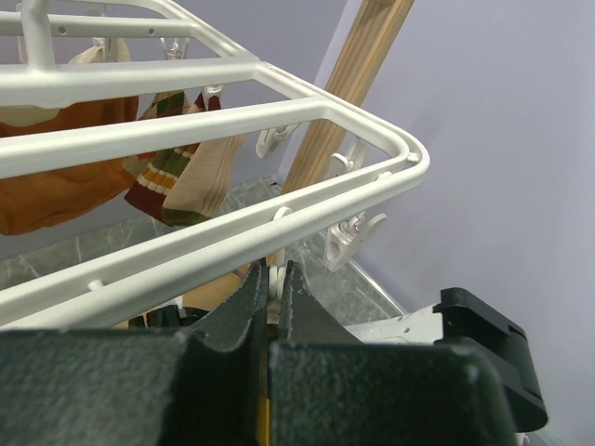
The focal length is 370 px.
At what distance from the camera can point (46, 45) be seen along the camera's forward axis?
19.1 centimetres

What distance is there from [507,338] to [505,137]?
41.2 cm

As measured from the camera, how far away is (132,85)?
0.223 m

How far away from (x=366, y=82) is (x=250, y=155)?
537 millimetres

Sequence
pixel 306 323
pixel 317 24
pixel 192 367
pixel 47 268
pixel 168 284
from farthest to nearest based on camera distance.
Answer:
pixel 317 24, pixel 47 268, pixel 168 284, pixel 306 323, pixel 192 367

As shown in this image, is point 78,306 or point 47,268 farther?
point 47,268

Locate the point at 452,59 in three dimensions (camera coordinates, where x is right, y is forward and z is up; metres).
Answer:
(0.280, 0.647, 0.297)

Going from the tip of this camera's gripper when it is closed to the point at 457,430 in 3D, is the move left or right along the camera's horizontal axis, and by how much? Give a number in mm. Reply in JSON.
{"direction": "right", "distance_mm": 19}

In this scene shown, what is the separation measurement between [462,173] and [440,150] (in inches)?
2.46

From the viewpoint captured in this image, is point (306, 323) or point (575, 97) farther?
point (575, 97)

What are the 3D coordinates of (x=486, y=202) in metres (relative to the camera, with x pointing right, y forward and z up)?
(0.362, 0.687, 0.044)

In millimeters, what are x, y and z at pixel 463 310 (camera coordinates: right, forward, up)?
(162, 350, -83)

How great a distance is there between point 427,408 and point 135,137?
0.558 ft

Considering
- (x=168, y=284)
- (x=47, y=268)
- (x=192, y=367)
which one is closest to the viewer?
(x=192, y=367)

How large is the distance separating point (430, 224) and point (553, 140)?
0.886 ft

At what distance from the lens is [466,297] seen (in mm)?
360

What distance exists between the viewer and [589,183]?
57.0 centimetres

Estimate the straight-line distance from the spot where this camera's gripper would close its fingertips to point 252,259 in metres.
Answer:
0.020

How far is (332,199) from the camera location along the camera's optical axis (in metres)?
0.161

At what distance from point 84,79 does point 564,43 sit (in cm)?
64.7

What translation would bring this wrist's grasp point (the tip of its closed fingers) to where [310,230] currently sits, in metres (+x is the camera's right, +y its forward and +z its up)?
(0.012, 0.001, 0.015)

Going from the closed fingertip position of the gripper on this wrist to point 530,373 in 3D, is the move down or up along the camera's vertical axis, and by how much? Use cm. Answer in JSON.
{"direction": "down", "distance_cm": 12.2}

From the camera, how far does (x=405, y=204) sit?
2.641 feet

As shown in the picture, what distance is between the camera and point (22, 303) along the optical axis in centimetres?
9.8

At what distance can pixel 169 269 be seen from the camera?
0.114 m

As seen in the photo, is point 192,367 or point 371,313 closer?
point 192,367

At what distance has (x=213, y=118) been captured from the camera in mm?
195
